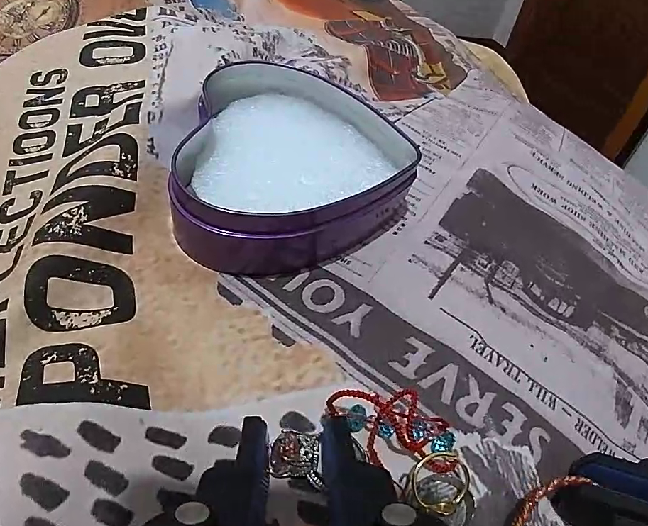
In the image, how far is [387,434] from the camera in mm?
127

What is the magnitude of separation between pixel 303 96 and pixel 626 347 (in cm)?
18.8

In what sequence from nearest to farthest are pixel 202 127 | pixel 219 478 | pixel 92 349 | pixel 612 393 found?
pixel 219 478 < pixel 92 349 < pixel 612 393 < pixel 202 127

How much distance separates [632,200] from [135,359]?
1.026 ft

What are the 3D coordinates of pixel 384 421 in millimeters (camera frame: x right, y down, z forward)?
(19, 49, 129)

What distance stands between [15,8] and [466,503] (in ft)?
1.836

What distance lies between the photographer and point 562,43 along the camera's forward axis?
1.586 meters

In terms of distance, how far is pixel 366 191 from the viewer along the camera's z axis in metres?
0.158

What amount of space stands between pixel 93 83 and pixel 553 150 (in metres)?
0.284

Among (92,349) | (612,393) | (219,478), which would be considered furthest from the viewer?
(612,393)

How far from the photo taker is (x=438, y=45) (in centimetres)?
39.5

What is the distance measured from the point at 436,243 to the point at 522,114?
0.560 feet

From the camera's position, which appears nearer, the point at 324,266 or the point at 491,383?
the point at 491,383

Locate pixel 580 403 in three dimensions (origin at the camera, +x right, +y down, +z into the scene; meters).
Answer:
(0.098, 0.049, 0.139)

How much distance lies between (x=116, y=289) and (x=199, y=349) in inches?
1.51

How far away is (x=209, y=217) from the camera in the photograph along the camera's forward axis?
0.469 feet

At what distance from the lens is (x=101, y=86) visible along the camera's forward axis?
0.680 feet

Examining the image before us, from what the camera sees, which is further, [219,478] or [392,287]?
[392,287]

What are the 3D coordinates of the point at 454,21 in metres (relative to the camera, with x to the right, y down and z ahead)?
(0.619, -1.154, 1.770)

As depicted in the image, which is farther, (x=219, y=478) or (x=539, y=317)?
(x=539, y=317)

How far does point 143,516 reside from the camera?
0.090 metres

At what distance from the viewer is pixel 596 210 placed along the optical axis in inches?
8.87

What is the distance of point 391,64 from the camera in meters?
0.319
